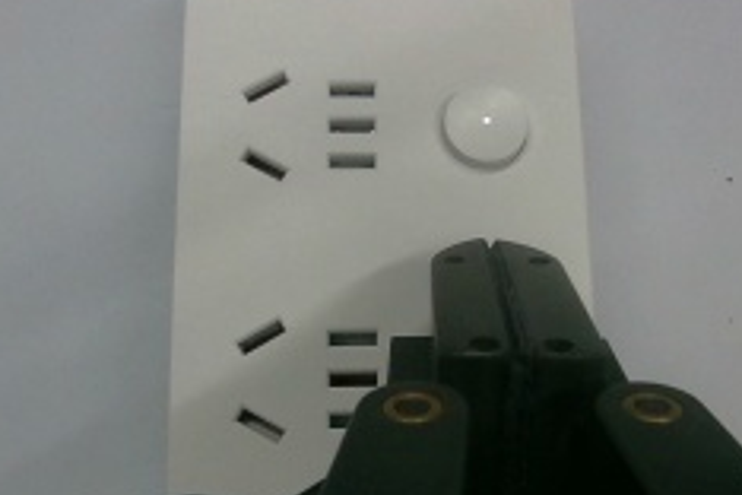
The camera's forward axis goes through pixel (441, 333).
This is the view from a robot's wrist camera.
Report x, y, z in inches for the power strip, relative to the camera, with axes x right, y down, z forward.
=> [-0.4, -0.9, 4.5]
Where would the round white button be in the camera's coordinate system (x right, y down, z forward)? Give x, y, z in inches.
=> [0.3, -1.4, 4.5]
